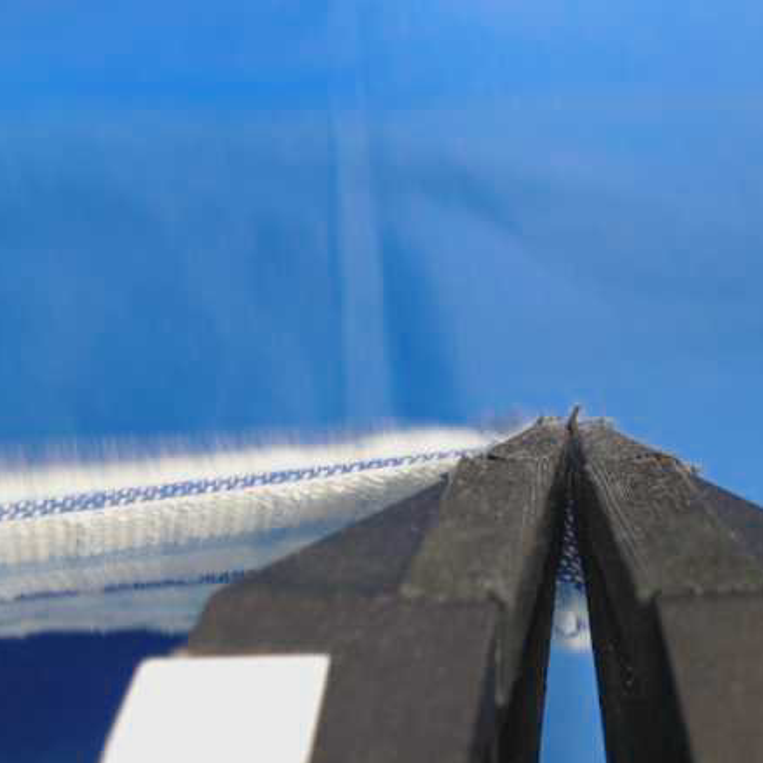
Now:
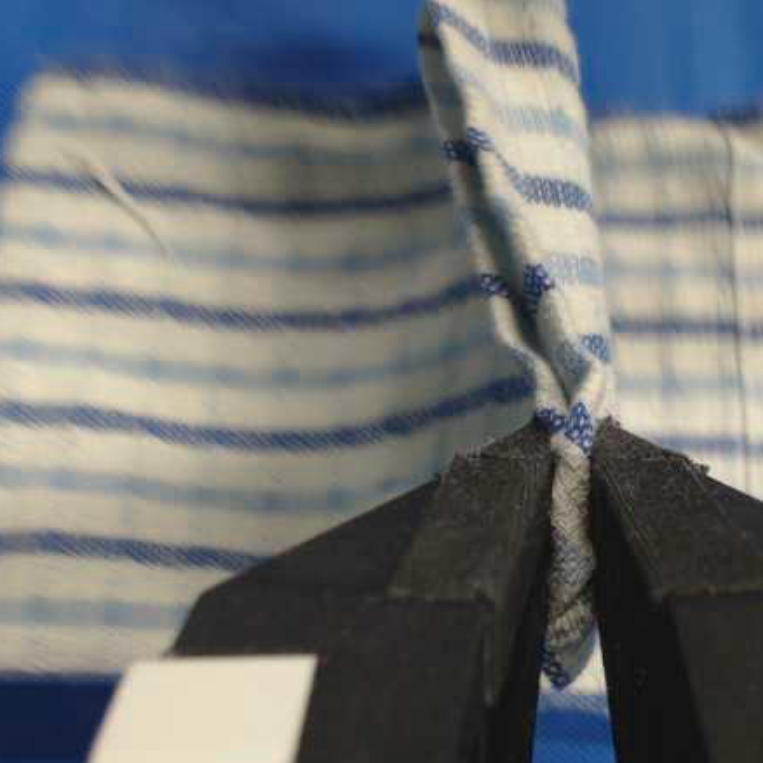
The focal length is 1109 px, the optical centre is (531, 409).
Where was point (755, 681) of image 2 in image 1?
on the gripper
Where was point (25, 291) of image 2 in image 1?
out of view
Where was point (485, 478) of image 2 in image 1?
on the gripper
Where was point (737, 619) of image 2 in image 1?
on the gripper
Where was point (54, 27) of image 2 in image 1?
out of view
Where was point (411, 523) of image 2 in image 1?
on the gripper
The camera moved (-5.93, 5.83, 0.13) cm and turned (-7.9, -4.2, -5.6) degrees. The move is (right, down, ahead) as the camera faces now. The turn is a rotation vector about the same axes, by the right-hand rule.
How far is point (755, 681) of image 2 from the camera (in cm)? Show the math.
Same point in image 1: it moves with the camera, so can't triangulate
Estimated depth ≈ 7.2 cm
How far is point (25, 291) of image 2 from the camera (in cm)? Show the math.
Same point in image 1: out of view, so can't triangulate
Estimated depth ≈ 24.4 cm
